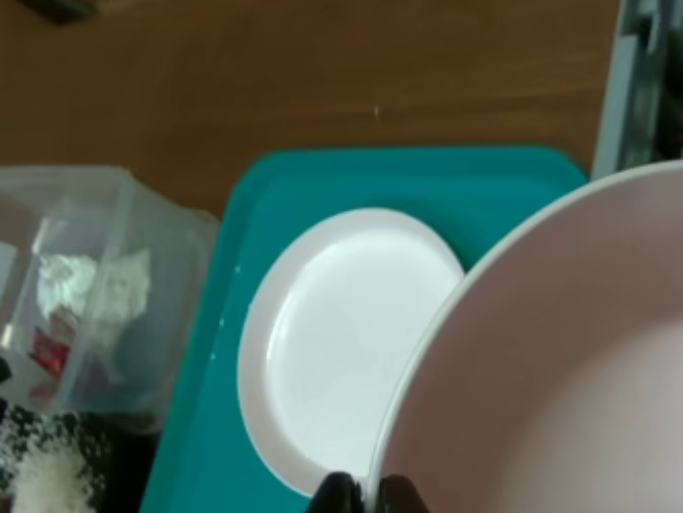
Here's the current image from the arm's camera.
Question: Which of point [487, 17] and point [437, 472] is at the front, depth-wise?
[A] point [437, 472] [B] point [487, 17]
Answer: A

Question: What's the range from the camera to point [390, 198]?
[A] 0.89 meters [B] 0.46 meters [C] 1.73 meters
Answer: B

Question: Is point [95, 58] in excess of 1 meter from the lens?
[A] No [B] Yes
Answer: A

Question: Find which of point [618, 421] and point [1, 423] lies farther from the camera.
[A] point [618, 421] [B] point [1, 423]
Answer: B

